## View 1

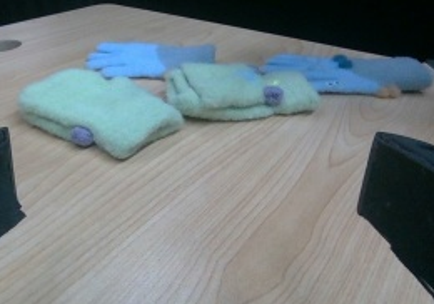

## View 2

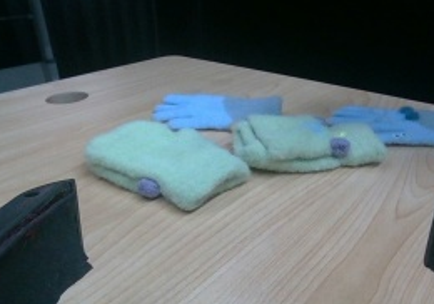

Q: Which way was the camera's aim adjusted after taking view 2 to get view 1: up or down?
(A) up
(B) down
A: B
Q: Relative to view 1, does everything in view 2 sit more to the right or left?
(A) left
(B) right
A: B
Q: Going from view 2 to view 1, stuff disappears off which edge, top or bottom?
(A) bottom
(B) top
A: B
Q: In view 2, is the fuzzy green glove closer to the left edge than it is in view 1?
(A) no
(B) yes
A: A
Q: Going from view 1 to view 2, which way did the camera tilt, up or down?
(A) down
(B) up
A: B
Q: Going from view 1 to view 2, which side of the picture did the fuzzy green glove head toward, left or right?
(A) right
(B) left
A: A
